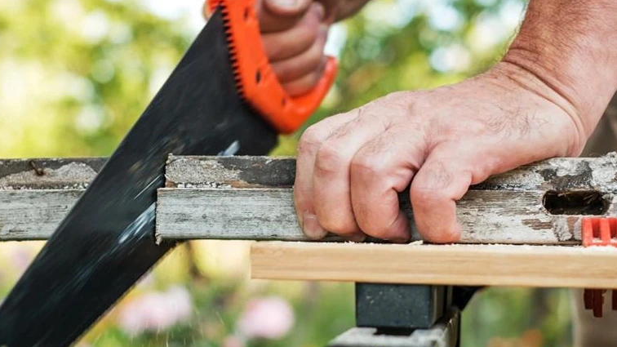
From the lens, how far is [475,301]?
6.36 m

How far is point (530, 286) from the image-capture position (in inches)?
42.1

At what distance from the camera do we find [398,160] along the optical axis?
46.2 inches

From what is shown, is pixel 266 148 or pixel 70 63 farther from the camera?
pixel 70 63

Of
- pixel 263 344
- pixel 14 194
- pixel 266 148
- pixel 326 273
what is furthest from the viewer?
pixel 263 344

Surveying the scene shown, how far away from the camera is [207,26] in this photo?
1655 mm

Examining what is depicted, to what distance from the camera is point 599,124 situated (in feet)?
7.01

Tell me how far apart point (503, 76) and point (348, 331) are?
47 centimetres

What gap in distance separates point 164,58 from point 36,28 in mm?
949

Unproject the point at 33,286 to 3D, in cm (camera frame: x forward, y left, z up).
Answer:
(131, 37, -15)

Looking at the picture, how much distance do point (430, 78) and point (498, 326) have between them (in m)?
2.11

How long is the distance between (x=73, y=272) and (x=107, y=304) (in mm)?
72

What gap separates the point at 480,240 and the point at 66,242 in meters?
0.54

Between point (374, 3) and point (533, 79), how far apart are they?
14.2 feet

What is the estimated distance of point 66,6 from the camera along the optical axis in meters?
6.37

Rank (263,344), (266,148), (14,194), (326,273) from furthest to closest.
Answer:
(263,344), (266,148), (14,194), (326,273)

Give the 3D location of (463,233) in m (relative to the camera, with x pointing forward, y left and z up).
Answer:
(1.23, -0.19, -0.07)

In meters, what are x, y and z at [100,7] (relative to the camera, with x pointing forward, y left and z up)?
(5.82, 1.23, 0.98)

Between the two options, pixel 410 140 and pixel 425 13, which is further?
pixel 425 13

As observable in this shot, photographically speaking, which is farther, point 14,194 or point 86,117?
point 86,117

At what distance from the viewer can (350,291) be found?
7.38m

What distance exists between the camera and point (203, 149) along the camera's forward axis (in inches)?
62.0

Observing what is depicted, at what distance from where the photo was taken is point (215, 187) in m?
1.32
